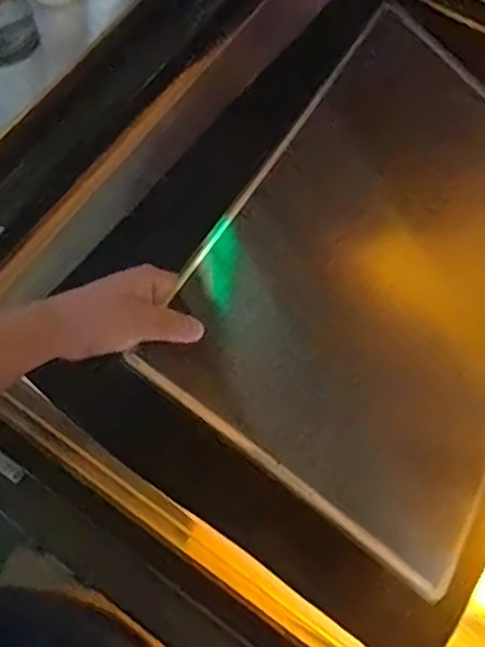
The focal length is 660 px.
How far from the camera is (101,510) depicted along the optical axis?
0.639 metres

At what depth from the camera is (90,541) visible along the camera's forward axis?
2.062 feet

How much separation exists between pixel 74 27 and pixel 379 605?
701 millimetres

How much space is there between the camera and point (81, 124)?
73.7cm

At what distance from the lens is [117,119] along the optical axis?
2.474ft

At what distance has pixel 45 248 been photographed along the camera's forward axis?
0.694 m

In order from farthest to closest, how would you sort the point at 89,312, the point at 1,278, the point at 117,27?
1. the point at 117,27
2. the point at 1,278
3. the point at 89,312

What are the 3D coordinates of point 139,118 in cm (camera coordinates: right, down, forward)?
(-12.3, -24.2, 76.3)

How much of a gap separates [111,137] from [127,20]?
141 mm

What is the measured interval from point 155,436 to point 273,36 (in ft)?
1.790

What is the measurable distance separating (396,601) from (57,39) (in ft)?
2.268

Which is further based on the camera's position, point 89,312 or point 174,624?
point 174,624

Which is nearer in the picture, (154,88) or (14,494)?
(14,494)

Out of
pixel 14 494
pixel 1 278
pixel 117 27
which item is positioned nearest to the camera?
pixel 14 494

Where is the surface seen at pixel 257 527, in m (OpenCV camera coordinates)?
(0.012, 0.191, 0.628)

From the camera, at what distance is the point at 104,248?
2.417 feet

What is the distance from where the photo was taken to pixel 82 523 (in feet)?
2.063

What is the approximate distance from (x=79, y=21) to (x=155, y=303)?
0.452 meters

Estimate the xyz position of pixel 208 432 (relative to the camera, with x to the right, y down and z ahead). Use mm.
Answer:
(-34, 101, 617)

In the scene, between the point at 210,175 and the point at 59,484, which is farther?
the point at 210,175

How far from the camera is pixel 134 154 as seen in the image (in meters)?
0.741

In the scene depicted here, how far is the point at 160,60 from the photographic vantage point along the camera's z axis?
30.65 inches

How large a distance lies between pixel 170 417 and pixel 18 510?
16.6cm
